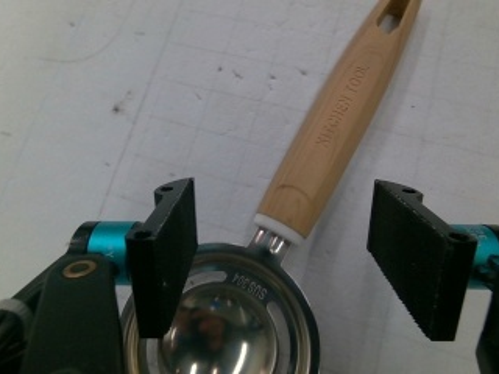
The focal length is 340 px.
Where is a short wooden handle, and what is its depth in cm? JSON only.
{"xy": [339, 117], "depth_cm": 12.8}
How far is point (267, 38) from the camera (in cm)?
16.1
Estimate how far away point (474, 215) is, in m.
0.132
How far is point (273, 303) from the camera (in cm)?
12.1
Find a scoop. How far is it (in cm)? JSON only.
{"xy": [242, 331], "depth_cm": 12.2}
